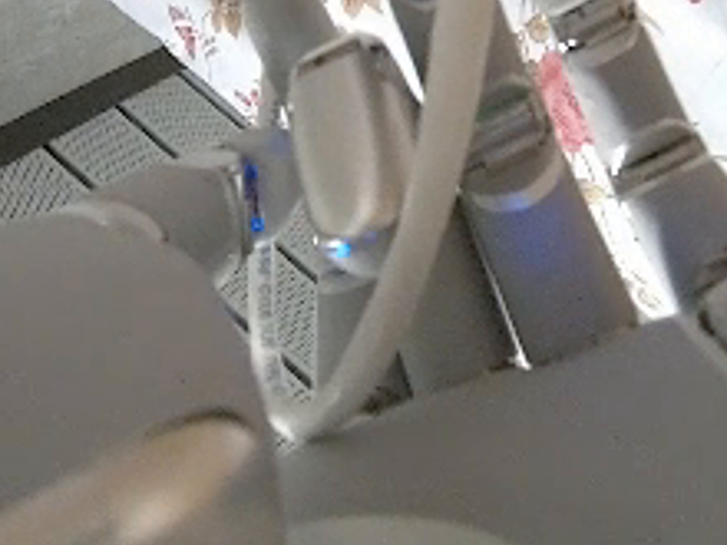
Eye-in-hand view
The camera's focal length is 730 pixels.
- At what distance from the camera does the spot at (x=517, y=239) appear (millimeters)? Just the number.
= 108
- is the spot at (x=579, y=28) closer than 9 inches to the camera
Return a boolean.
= true
